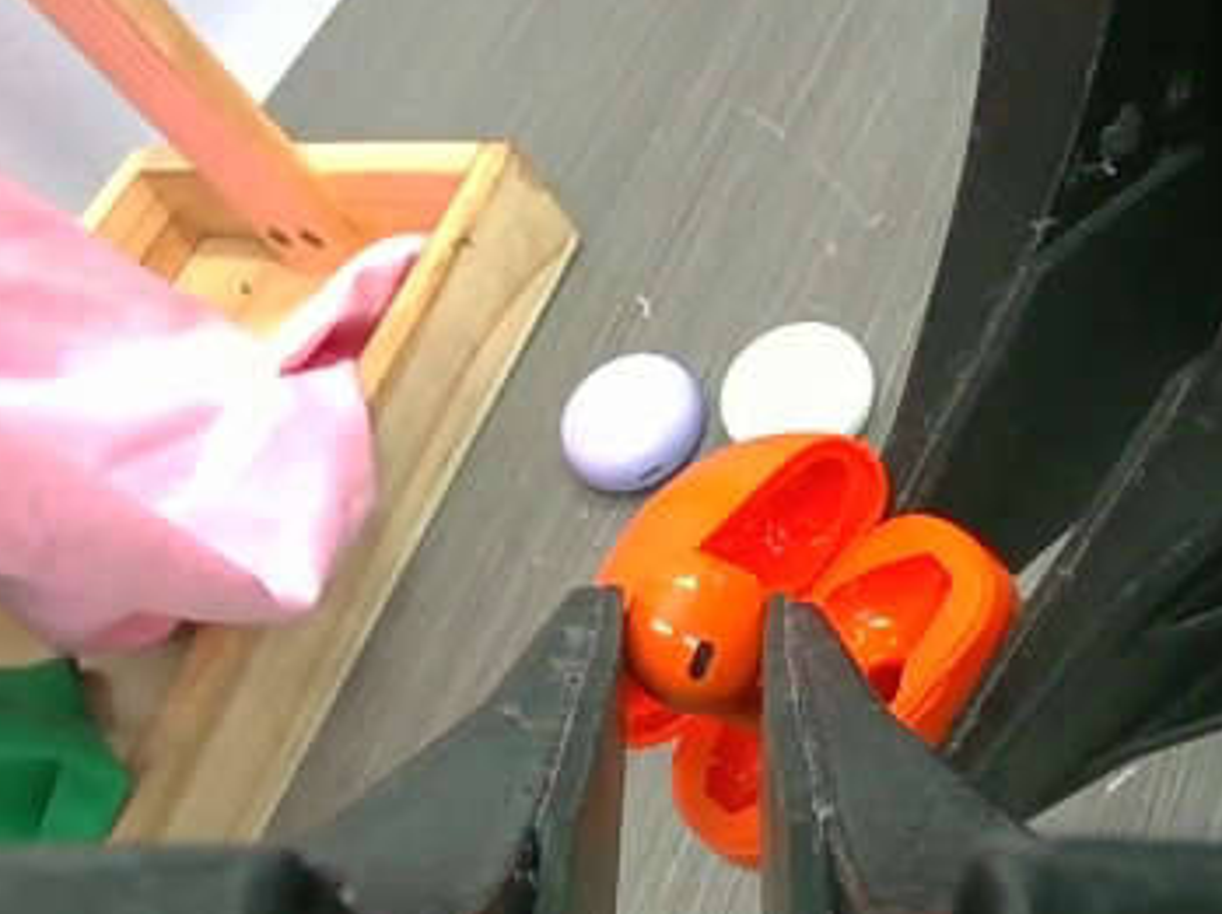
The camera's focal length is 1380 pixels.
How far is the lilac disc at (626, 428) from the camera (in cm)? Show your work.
True size ≈ 4.8 cm
Endpoints: (580, 475), (684, 371)
Size in the image = √((684 − 580)² + (475 − 371)²) = 147 px
Distance from the camera = focal length × true size / size in the image = 1380 × 4.8 / 147 = 45.1 cm
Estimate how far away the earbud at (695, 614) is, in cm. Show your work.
True size ≈ 1.6 cm
Endpoints: (686, 712), (702, 555)
Size in the image = √((702 − 686)² + (712 − 555)²) = 158 px
Distance from the camera = focal length × true size / size in the image = 1380 × 1.6 / 158 = 14.0 cm
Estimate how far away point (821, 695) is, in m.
0.111
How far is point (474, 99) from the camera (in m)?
0.626
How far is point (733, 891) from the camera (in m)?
0.361
